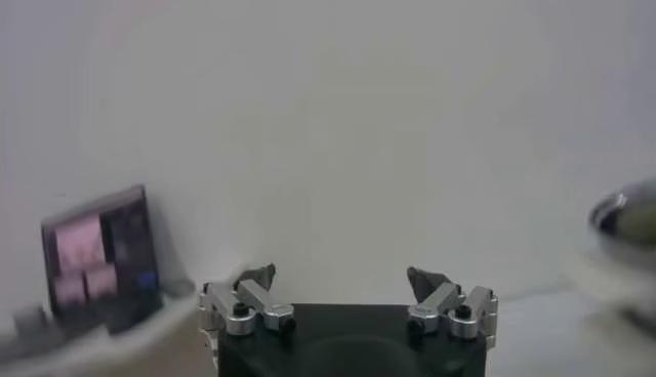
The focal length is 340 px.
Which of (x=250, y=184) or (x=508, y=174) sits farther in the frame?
(x=250, y=184)

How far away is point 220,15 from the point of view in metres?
0.79

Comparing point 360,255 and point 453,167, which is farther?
point 360,255

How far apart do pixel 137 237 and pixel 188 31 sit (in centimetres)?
52.7

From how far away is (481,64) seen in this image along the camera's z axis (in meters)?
0.64

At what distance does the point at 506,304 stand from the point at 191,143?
78.2cm

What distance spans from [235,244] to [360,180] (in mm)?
347

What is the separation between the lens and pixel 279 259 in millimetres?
791

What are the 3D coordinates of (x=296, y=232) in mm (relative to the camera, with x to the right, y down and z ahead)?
(-75, 96, 773)

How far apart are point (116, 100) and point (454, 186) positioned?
34.56 inches

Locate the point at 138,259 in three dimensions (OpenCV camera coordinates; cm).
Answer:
(-48.1, 17.5, 84.4)

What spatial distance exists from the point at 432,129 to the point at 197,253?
2.092ft

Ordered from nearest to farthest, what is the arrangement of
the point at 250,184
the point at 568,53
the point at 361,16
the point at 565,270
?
the point at 565,270 → the point at 568,53 → the point at 361,16 → the point at 250,184

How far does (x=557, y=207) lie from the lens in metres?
0.62

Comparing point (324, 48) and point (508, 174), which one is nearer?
point (508, 174)

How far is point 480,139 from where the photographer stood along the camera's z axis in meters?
0.65

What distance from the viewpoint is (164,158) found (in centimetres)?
86.3

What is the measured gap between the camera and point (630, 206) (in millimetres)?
346

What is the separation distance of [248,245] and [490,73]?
63.8 cm

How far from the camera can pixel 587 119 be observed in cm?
60.2

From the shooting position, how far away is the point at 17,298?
3.422ft

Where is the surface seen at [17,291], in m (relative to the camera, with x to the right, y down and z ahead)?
(-0.968, 0.315, 1.038)

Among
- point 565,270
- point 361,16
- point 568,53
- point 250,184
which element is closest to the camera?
point 565,270
